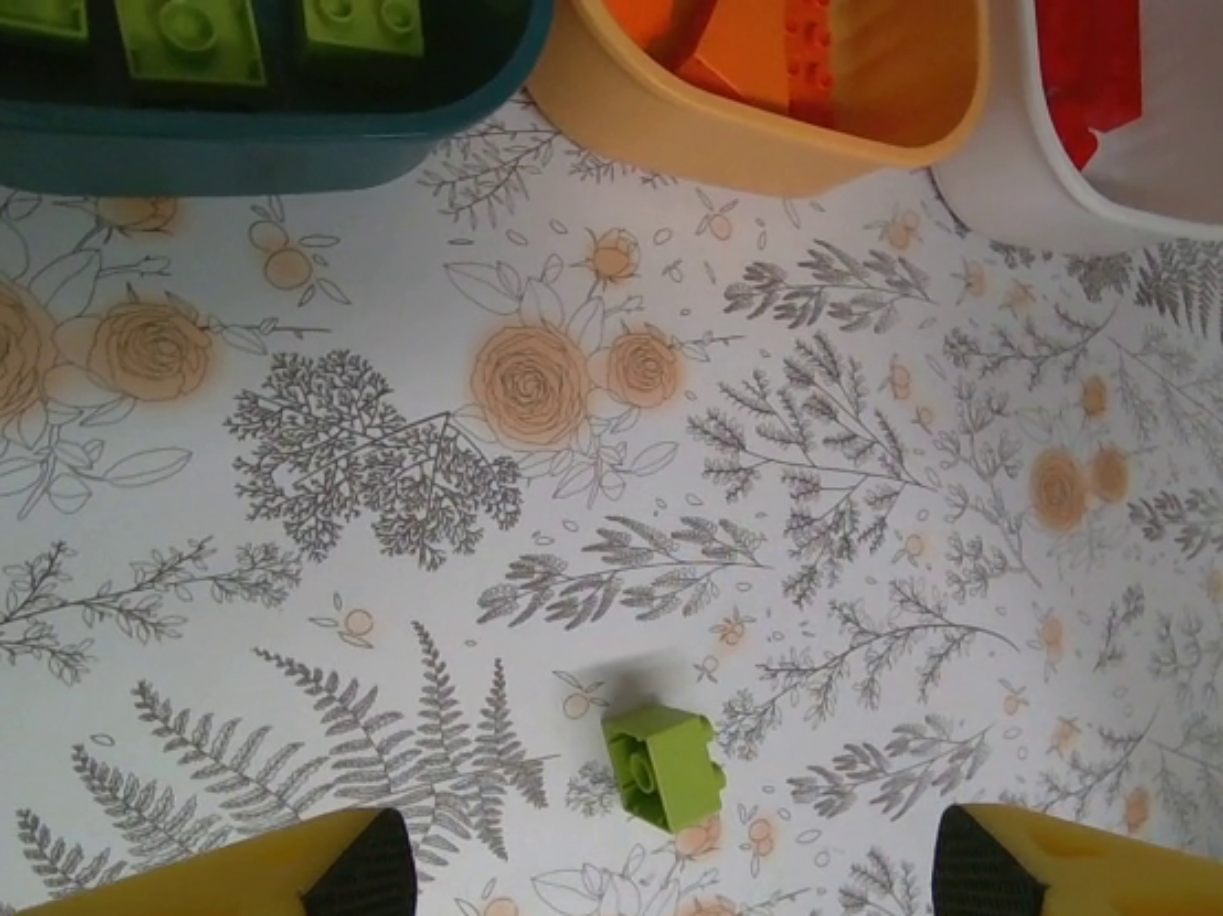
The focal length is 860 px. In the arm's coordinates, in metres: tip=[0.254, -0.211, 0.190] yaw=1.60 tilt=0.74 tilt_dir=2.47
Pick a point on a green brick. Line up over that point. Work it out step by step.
Green brick: pixel (661, 762)
Spot straight below the gripper: (358, 704)
Error right in the picture ≈ 0.081 m
Error up in the picture ≈ -0.019 m
Picture right, in the arm's axes = (cos(yaw), sin(yaw)) = (cos(1.60), sin(1.60)) = (-0.029, 1.000)
Picture up, in the arm's axes = (-sin(yaw), cos(yaw)) = (-1.000, -0.029)
Move = error right · picture right + error up · picture up = 0.081 · (-0.029, 1.000) + (-0.019) · (-1.000, -0.029) = (0.017, 0.082) m
Target = tip + move = (0.254, -0.211) + (0.017, 0.082) = (0.271, -0.129) m
Distance to move = √(0.017² + 0.082²) = 0.084 m
Lined up already (within 0.02 m)? 0.084 ≥ 0.02, so no
